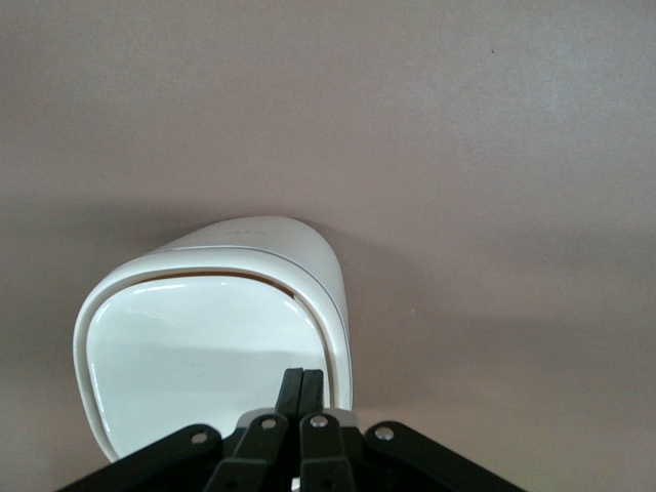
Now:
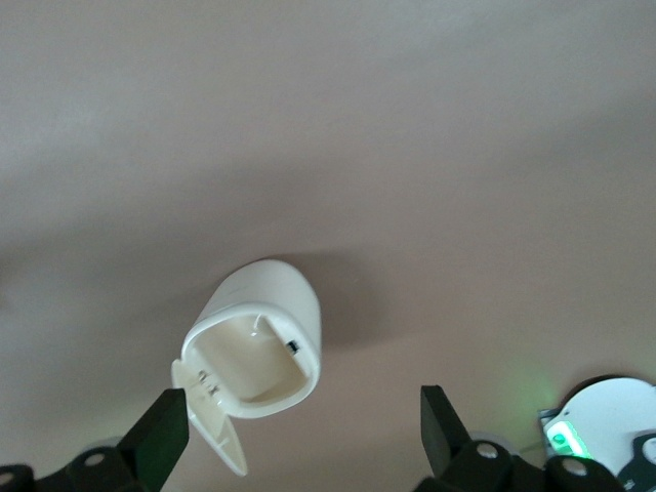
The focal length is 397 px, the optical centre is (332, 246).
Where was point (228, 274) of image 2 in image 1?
[219, 222]
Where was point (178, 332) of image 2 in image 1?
[91, 286]
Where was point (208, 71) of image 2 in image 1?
out of view
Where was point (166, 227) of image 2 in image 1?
[158, 101]
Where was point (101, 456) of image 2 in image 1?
on the gripper
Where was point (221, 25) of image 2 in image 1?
out of view
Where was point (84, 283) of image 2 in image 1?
out of view
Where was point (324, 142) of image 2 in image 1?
[472, 75]
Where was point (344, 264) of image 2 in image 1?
[407, 282]
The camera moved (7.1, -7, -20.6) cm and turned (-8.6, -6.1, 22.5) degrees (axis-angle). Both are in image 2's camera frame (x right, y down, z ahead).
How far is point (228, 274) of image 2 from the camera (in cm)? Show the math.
Match in image 1: (219, 222)
Lens distortion: small
With the camera's turn undone = (219, 222) rotated by (8.6, 6.1, -22.5) degrees = (249, 201)
Disparity in y = 201 - 274 = -73 px
Pixels from centre = 201 - 246 = -45 px
Depth = (focal length * move down - pixels from centre * move ahead) / disparity = (397 * (-7) - (-45) * (-20.6)) / (-73) = (-2779 - 927) / (-73) = -3706 / (-73) = 50.8 cm
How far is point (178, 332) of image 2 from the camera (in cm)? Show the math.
Match in image 1: (91, 286)
Lens distortion: small
With the camera's turn undone = (91, 286) rotated by (8.6, 6.1, -22.5) degrees = (168, 302)
Disparity in y = 302 - 332 = -30 px
Pixels from centre = 302 - 246 = 56 px
Depth = (focal length * move down - pixels from centre * move ahead) / disparity = (397 * (-7) - 56 * (-20.6)) / (-30) = (-2779 - (-1153.6)) / (-30) = -1625.4 / (-30) = 54.2 cm
